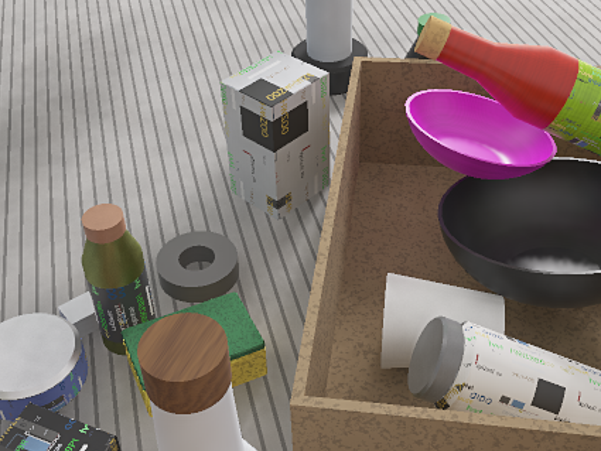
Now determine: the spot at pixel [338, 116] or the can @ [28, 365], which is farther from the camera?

The spot at pixel [338, 116].

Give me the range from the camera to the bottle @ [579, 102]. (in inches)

24.7 inches.

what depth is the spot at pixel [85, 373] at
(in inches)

25.3 inches.

